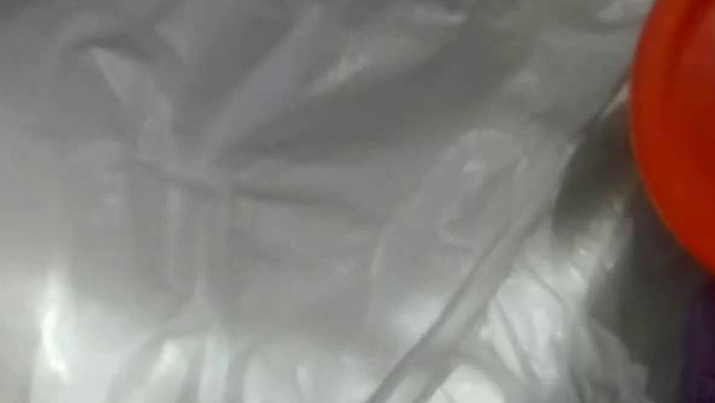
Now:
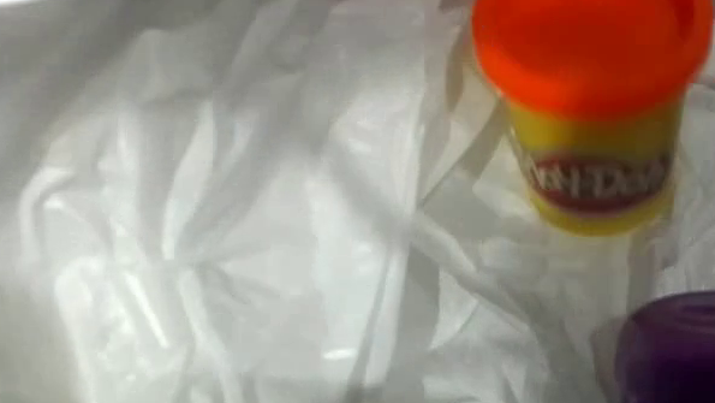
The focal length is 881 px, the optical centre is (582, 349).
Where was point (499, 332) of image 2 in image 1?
out of view
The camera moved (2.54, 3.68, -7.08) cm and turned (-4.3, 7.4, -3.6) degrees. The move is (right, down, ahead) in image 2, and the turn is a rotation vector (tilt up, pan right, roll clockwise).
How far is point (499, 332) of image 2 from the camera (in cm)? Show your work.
Same point in image 1: out of view, so can't triangulate
Depth by eye ~ 24.0 cm
